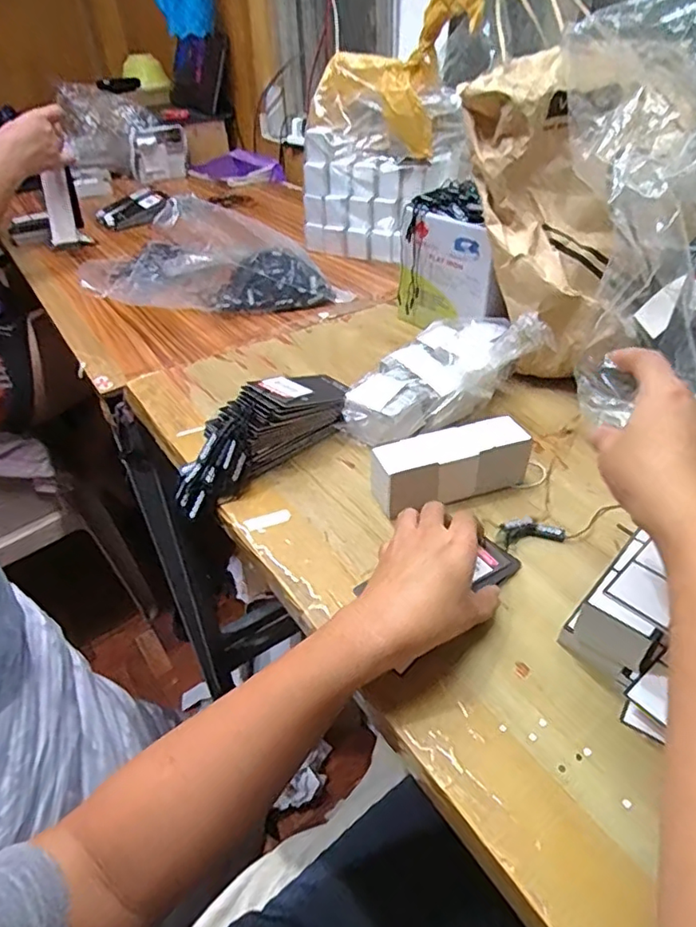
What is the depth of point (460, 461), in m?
0.430
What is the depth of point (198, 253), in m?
0.667
